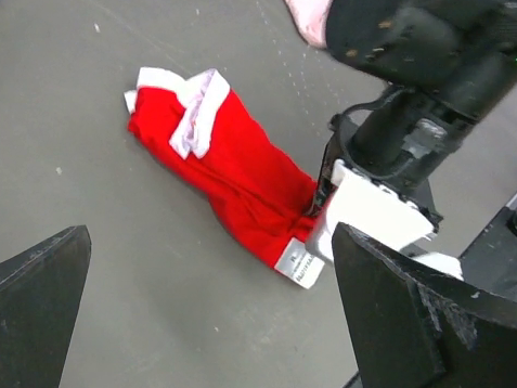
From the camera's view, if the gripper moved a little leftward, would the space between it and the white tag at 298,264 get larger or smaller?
larger
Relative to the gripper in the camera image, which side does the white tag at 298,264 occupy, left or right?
right
